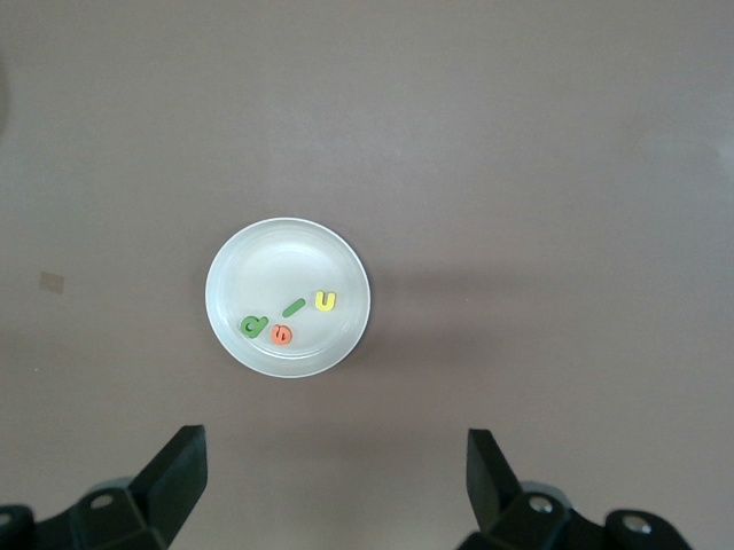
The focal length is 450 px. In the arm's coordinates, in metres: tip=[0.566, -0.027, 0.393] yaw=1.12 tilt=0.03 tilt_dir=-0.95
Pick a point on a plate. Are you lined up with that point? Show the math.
Plate: pixel (287, 281)
Going straight down, the gripper lands at: (361, 283)
Offset right in the image ≈ -0.093 m
Offset up in the image ≈ 0.001 m
Image right, in the arm's axes = (cos(yaw), sin(yaw)) = (cos(1.12), sin(1.12)) = (0.436, 0.900)
Image up, in the arm's axes = (-sin(yaw), cos(yaw)) = (-0.900, 0.436)
Move = offset right · image right + offset up · image up = -0.093 · (0.436, 0.900) + 0.001 · (-0.900, 0.436) = (-0.041, -0.083) m
Target = tip + move = (0.566, -0.027) + (-0.041, -0.083) = (0.525, -0.110) m
Length of the move = √((-0.041)² + (-0.083)²) = 0.093 m
Lined up (within 0.02 m)? 0.093 ≥ 0.02, so no
